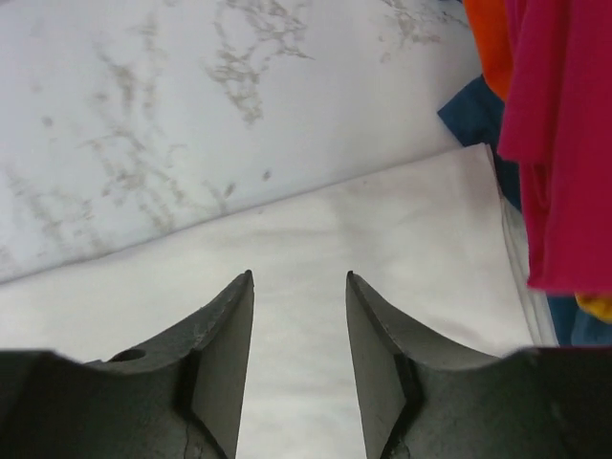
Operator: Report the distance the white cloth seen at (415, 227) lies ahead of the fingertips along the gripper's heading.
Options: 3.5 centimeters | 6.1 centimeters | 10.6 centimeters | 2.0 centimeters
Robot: 6.1 centimeters
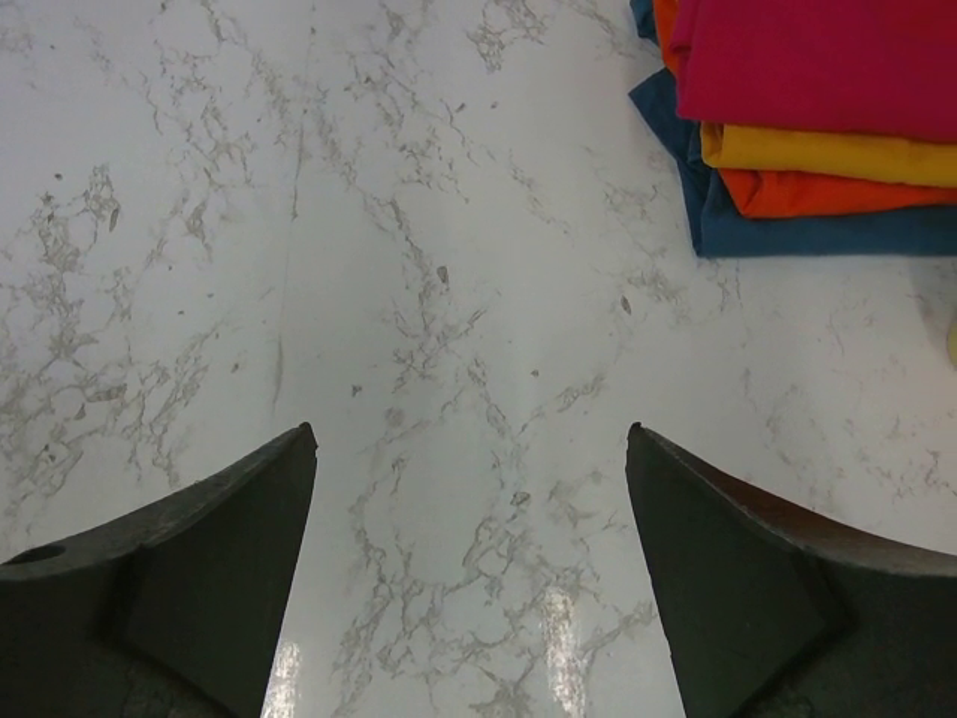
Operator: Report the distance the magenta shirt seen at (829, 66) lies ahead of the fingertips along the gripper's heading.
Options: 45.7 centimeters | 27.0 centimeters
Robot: 27.0 centimeters
